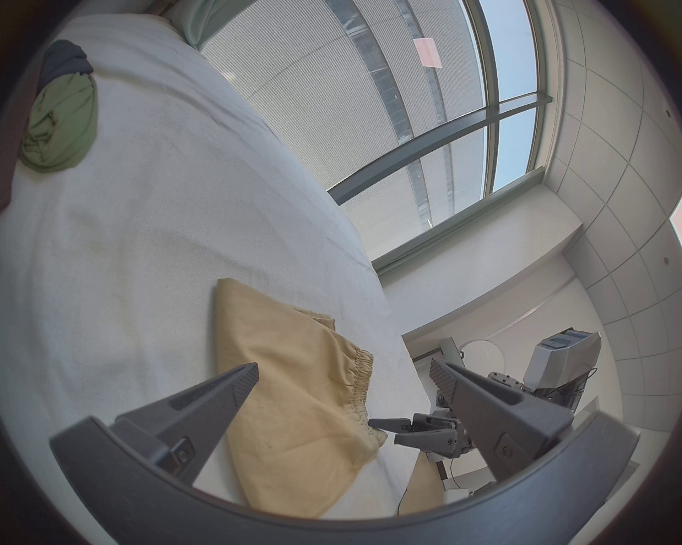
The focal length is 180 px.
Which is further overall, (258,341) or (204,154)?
(204,154)

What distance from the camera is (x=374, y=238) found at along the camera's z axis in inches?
74.50

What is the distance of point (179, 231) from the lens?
0.16 m

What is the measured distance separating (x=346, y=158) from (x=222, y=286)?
137.2 cm

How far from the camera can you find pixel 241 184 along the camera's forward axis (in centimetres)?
30.6

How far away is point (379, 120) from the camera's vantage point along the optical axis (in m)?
1.02

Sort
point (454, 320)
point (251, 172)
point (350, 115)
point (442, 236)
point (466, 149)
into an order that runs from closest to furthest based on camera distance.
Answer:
point (251, 172), point (350, 115), point (466, 149), point (442, 236), point (454, 320)

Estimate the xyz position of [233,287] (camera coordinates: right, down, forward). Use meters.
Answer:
(-0.110, 0.015, 0.173)

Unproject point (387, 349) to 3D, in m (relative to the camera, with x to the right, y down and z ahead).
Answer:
(0.166, 0.271, 0.614)

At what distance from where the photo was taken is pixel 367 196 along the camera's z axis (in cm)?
144.6

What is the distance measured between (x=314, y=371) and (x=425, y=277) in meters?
1.94

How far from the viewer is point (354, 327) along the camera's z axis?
456 millimetres

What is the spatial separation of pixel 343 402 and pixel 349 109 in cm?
141.1

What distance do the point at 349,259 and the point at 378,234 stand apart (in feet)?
3.88

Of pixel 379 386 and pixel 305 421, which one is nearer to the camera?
pixel 305 421

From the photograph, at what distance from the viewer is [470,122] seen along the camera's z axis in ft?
3.26

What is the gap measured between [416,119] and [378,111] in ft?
1.05

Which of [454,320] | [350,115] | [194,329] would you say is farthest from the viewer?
[454,320]

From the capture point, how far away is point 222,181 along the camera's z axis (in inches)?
10.08

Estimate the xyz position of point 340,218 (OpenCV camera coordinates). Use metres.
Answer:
(0.001, -0.348, 1.149)

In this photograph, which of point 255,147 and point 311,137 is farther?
point 311,137

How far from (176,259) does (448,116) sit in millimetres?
1821

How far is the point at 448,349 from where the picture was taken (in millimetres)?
1856
